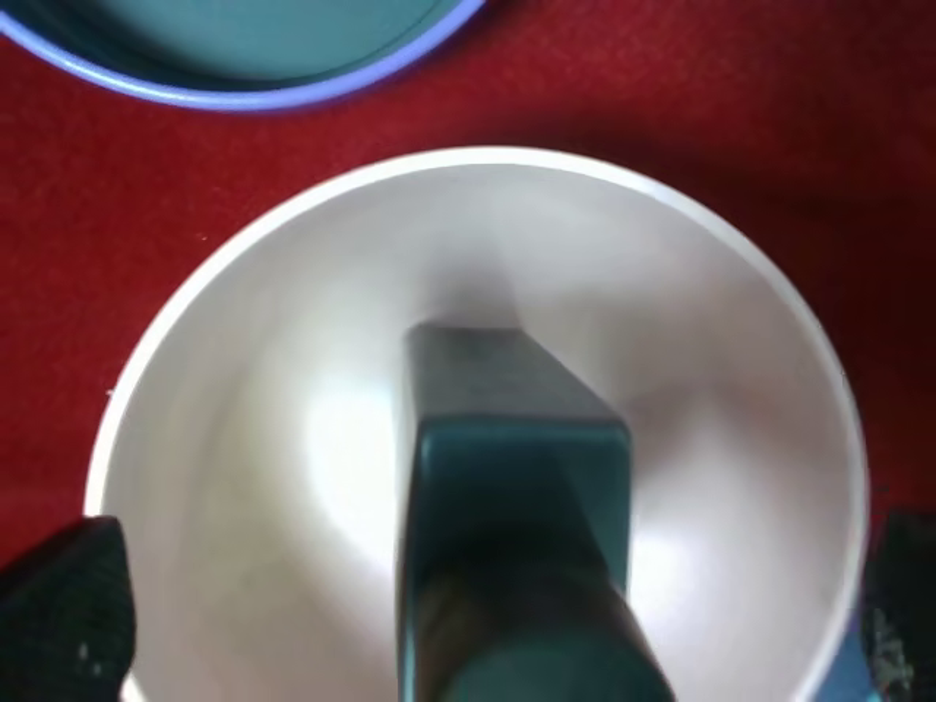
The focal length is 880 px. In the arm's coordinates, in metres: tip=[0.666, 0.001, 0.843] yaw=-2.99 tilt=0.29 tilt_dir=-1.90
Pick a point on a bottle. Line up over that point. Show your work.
Bottle: pixel (512, 499)
Going straight down, the gripper lands at: (500, 572)
Error right in the picture ≈ 0.004 m
Error up in the picture ≈ 0.006 m
Picture right, in the arm's axes = (cos(yaw), sin(yaw)) = (cos(-2.99), sin(-2.99)) = (-0.989, -0.151)
Picture up, in the arm's axes = (-sin(yaw), cos(yaw)) = (0.151, -0.989)
Move = error right × picture right + error up × picture up = 0.004 × (-0.989, -0.151) + 0.006 × (0.151, -0.989) = (-0.003, -0.007) m
New position = tip + move = (0.666, 0.001) + (-0.003, -0.007) = (0.663, -0.006) m
Distance to move = √((-0.003)² + (-0.007)²) = 0.008 m
Already lined up (within 0.02 m)? 0.008 < 0.02, so yes
